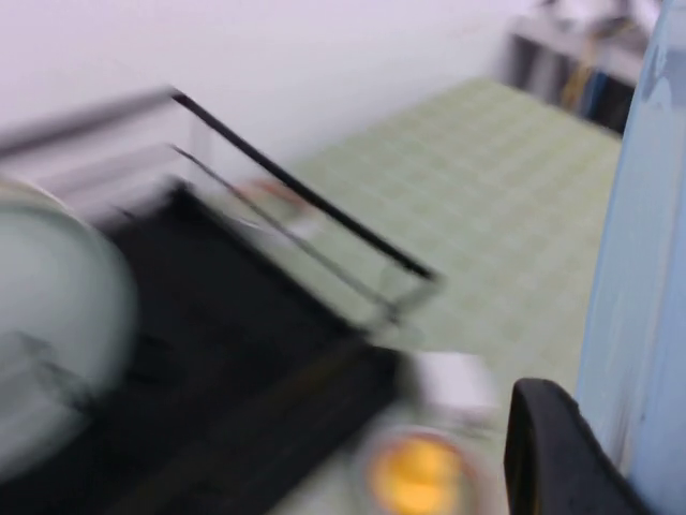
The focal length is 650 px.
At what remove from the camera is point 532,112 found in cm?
103.5

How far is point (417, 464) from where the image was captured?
18.47 inches

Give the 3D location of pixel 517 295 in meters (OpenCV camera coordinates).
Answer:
(0.186, 0.030, 0.676)

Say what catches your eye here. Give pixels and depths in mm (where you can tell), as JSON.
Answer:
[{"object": "plate", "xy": [643, 267]}, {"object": "rack", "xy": [214, 354], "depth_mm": 534}]

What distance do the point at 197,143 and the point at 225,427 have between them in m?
0.327

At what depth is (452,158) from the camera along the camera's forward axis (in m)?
0.881

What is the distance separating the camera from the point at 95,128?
0.570 m

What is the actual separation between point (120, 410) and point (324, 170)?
42.2cm

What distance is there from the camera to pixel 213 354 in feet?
1.750

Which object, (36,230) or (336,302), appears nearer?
(36,230)

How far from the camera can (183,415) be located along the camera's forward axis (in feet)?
1.587

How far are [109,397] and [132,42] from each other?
300mm

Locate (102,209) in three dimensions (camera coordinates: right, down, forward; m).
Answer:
(-0.225, -0.054, 0.619)

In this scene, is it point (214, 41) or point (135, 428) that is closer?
point (135, 428)

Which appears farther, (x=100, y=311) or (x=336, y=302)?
(x=336, y=302)

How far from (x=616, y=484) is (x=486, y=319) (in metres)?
0.573

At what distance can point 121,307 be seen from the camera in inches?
18.11

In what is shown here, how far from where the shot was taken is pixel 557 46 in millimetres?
1375
